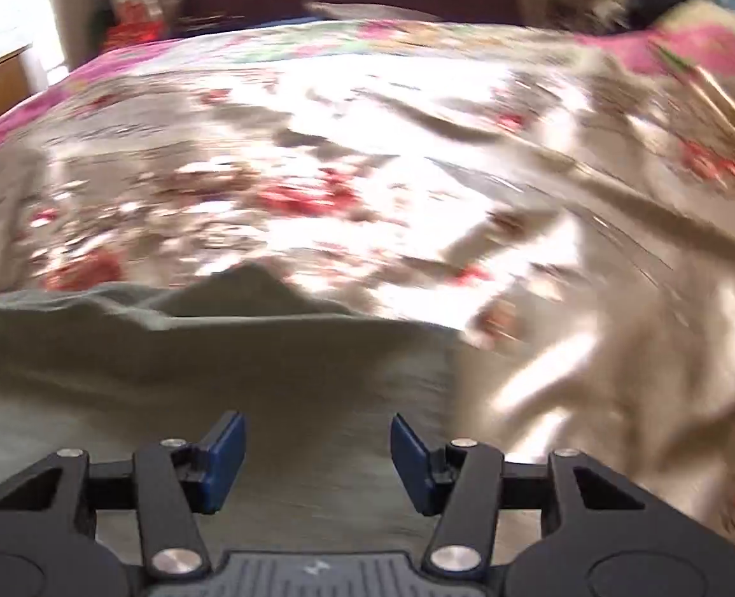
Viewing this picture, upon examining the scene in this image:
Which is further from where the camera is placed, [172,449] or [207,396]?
[207,396]

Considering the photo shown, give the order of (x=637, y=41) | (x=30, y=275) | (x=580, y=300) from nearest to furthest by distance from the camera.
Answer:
(x=580, y=300) → (x=30, y=275) → (x=637, y=41)

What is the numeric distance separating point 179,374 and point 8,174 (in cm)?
52.0

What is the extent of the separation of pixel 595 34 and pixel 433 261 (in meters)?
1.877

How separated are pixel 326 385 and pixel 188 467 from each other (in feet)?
0.418

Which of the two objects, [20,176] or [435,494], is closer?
[435,494]

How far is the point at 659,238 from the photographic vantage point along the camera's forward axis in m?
0.343

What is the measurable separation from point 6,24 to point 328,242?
2.324m

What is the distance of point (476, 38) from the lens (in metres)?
0.874

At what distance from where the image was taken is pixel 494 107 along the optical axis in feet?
1.840

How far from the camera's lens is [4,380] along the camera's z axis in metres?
0.214

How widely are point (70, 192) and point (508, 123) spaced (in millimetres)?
508

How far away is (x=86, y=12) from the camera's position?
6.257 feet

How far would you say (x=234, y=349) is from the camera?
210 millimetres

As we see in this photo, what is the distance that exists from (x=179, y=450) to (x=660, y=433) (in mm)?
223

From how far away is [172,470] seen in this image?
3.13 inches

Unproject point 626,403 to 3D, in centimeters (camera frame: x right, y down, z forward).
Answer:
(13.5, 5.3, 21.4)

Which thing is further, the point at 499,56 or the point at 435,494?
the point at 499,56

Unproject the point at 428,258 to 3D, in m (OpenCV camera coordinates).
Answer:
(0.042, -0.027, 0.319)

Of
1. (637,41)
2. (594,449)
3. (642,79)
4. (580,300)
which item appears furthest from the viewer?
(637,41)

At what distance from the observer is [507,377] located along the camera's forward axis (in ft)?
0.780

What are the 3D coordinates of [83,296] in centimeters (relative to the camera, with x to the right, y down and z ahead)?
(-16.0, -0.2, 23.4)

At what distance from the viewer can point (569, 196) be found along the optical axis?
386 millimetres
